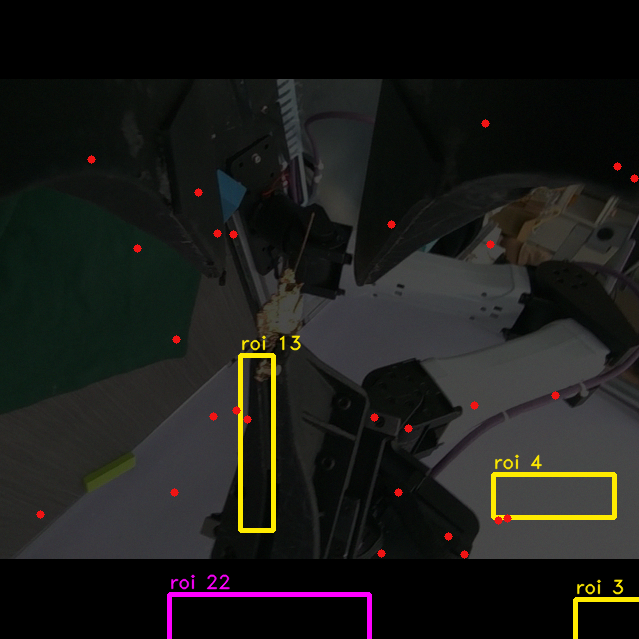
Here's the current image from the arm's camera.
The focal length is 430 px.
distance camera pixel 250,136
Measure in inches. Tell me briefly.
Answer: The camera is separated from pixel 250,136 by 18.8 inches.
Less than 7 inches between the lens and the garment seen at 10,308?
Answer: no
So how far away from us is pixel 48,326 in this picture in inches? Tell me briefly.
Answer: Pixel 48,326 appears at a camera distance of 16.0 inches.
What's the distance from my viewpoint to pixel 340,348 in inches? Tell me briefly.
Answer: The range from the camera to pixel 340,348 is 31.3 inches.
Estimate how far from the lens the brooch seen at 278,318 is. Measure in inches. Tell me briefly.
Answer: The depth of the brooch seen at 278,318 is 6.2 inches.
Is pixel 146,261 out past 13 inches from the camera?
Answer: yes
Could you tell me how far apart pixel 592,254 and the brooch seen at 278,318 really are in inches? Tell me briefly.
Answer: Pixel 592,254 and the brooch seen at 278,318 sit about 28.5 inches from each other.
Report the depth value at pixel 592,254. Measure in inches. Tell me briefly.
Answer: Along the camera's viewing axis, pixel 592,254 is 28.3 inches out.
